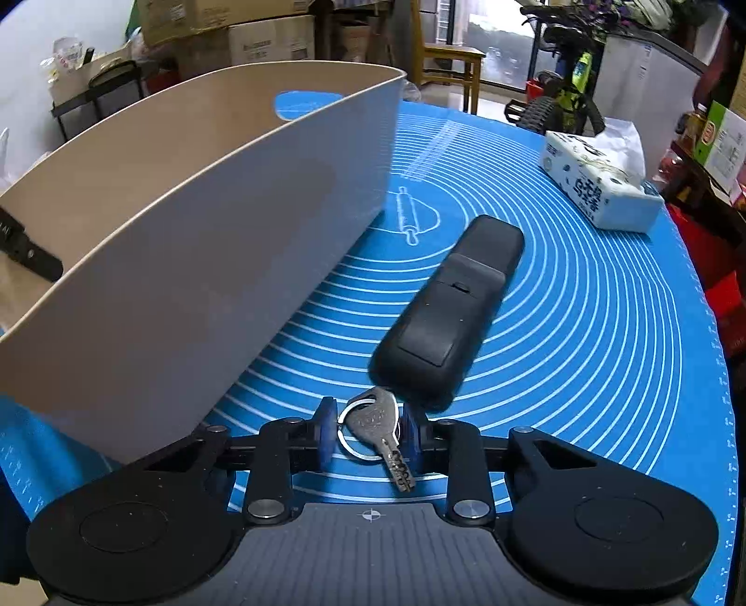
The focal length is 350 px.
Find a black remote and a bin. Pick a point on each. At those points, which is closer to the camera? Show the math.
Black remote: at (450, 310), depth: about 18.3 cm
Bin: at (224, 243), depth: about 11.3 cm
Depths: 11.3 < 18.3
Closer: bin
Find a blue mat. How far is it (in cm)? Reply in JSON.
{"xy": [583, 327], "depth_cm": 20.6}
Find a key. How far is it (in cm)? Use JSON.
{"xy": [380, 427], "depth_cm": 15.7}
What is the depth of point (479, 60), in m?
1.353
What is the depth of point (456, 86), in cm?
225.1
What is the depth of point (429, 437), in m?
0.097
